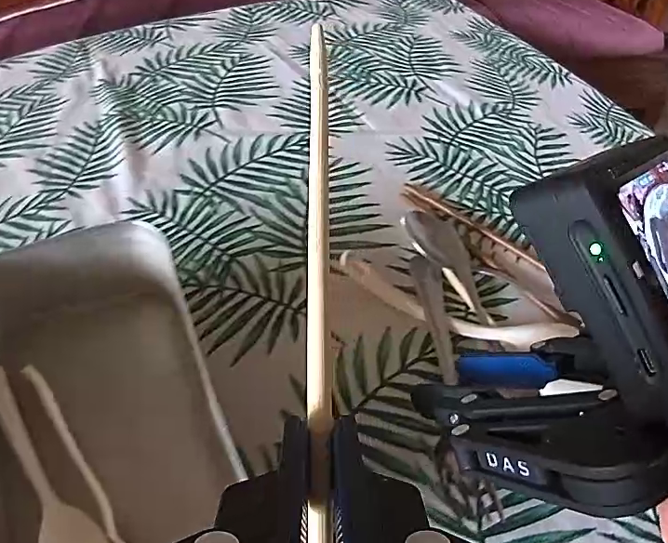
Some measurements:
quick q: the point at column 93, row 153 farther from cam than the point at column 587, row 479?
yes

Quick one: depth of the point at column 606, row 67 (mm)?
1050mm

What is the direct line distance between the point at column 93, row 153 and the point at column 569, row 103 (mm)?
460mm

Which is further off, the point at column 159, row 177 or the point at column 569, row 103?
the point at column 569, row 103

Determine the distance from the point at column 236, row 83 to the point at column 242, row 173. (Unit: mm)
148mm

